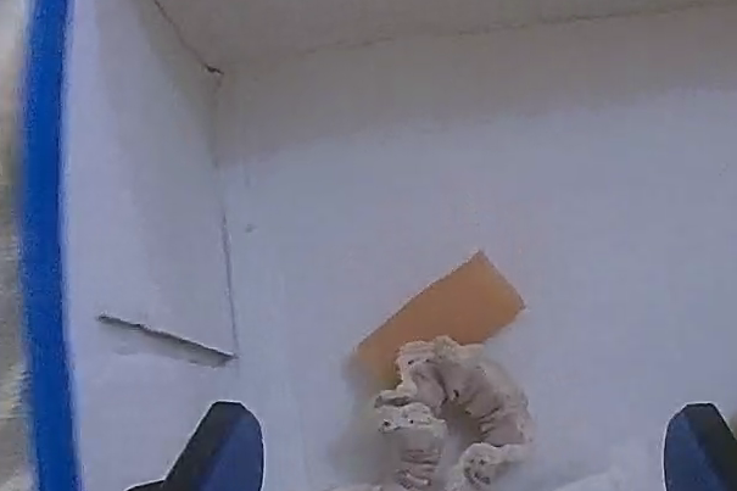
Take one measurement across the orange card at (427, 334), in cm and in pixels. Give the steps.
True size ≈ 5.4 cm
Edges: (365, 378), (507, 279)
Size in pixels = √((507 - 365)² + (378 - 279)²) = 173 px
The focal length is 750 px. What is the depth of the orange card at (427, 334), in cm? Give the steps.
Distance from the camera = focal length · true size / size in pixels = 750 · 5.4 / 173 = 23.4 cm
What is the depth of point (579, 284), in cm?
24.4
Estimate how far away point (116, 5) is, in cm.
18.5
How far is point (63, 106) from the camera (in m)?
0.149
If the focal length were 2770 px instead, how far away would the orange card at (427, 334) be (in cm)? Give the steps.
Distance from the camera = focal length · true size / size in pixels = 2770 · 5.4 / 173 = 86.5 cm
